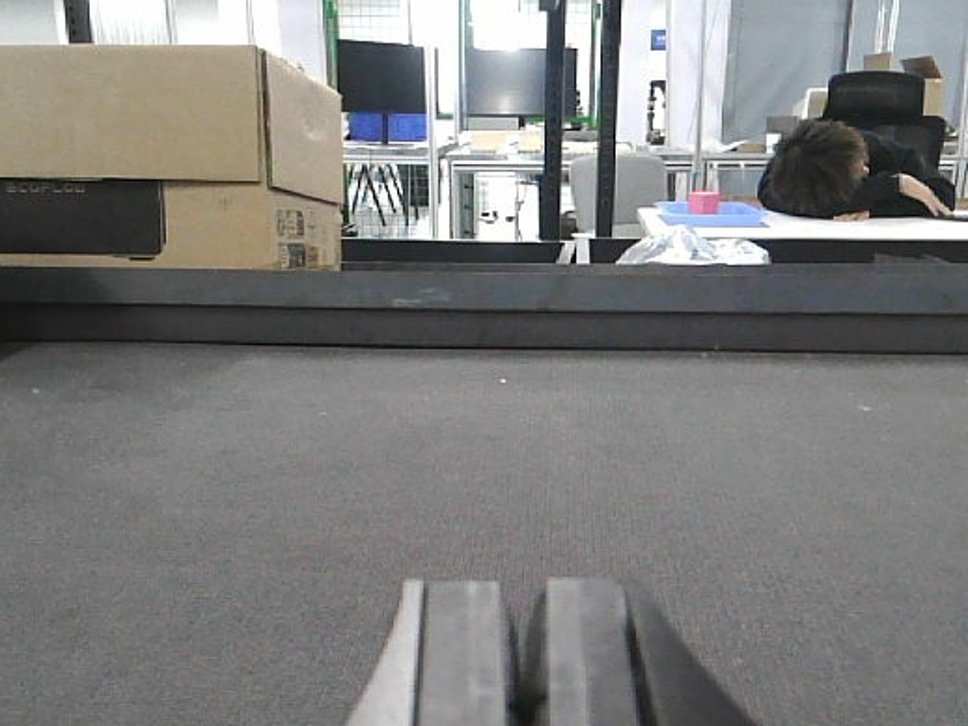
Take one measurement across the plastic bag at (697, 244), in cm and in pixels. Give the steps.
True size ≈ 20.9 cm
Opposite edges: (633, 244), (758, 244)
Size in pixels = 758 − 633 = 125 px
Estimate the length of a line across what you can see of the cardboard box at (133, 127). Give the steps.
True size ≈ 20.7 cm
Opposite edges: (132, 264), (135, 47)
Size in pixels = √((135 − 132)² + (264 − 47)²) = 217 px
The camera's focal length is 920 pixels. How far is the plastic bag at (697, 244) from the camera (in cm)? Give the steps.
Distance from the camera = focal length × true size / size in pixels = 920 × 20.9 / 125 = 153.8 cm
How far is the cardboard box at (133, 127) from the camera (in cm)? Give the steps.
Distance from the camera = focal length × true size / size in pixels = 920 × 20.7 / 217 = 87.8 cm
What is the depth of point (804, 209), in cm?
209.4
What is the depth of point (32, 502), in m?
0.58
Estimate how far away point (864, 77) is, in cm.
251.4
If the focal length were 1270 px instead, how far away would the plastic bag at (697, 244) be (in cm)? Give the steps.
Distance from the camera = focal length × true size / size in pixels = 1270 × 20.9 / 125 = 212.3 cm
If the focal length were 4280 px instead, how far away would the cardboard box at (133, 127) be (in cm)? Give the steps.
Distance from the camera = focal length × true size / size in pixels = 4280 × 20.7 / 217 = 408.3 cm
